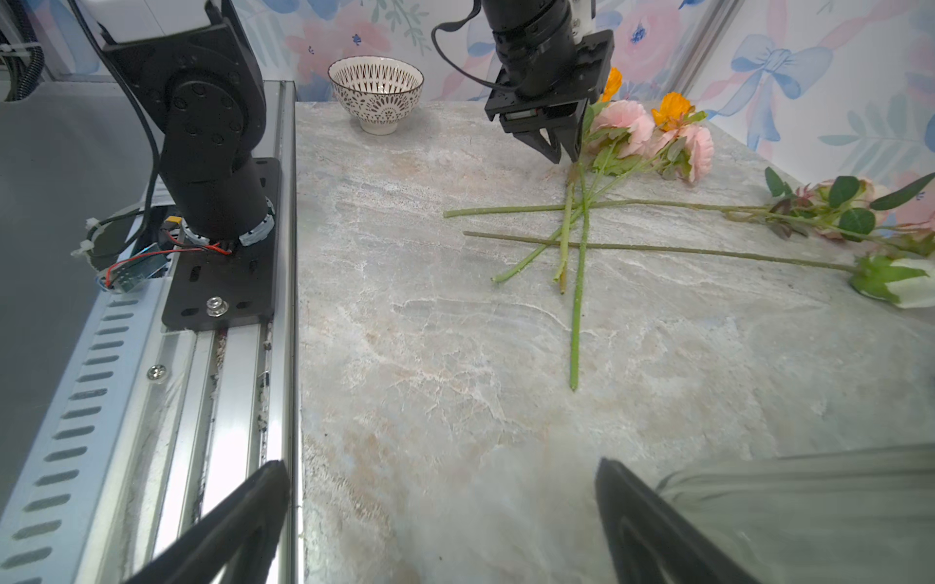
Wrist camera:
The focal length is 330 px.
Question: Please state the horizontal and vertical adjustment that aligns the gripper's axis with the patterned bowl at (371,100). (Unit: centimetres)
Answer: left 7.5, up 10.1

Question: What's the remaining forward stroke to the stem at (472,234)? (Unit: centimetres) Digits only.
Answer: 23.7

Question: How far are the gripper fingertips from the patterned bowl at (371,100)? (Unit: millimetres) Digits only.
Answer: 381

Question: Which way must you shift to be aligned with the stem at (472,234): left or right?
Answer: right

